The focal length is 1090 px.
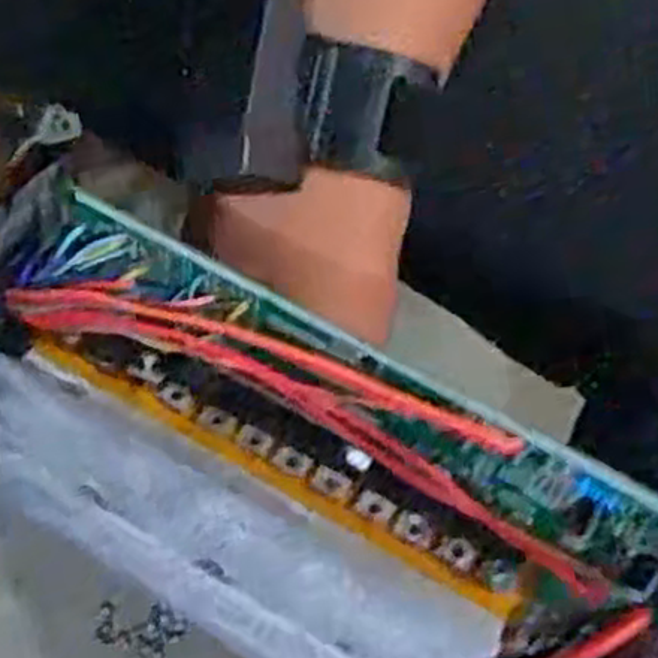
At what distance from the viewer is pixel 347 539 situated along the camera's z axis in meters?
0.282

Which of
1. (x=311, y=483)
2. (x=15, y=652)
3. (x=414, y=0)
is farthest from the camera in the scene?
(x=15, y=652)

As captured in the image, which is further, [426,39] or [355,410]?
[426,39]

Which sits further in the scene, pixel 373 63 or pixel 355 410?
pixel 373 63

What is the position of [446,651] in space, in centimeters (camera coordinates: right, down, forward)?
(2.8, 7.7, 26.3)

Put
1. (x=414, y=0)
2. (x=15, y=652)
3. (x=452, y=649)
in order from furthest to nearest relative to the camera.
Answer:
(x=15, y=652) > (x=414, y=0) > (x=452, y=649)

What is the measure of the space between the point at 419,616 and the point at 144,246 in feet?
0.389

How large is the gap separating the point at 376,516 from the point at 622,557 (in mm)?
62

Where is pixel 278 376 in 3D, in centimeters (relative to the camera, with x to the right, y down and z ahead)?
(-1.4, 1.3, 29.0)

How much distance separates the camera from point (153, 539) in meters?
0.298

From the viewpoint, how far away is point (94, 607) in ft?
2.077

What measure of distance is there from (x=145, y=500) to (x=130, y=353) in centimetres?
4.3

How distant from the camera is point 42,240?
0.301m

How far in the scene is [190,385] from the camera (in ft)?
0.985

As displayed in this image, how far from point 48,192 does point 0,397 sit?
6.0 cm

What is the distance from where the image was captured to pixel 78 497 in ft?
0.994

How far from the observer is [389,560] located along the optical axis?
0.909 ft

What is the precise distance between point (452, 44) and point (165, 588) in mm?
185

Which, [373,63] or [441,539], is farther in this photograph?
[373,63]

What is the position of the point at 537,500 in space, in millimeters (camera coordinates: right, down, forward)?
(52, 43, 278)

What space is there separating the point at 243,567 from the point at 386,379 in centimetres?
6.3

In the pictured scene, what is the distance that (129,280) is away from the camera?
11.52 inches

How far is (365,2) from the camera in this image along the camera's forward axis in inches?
12.58
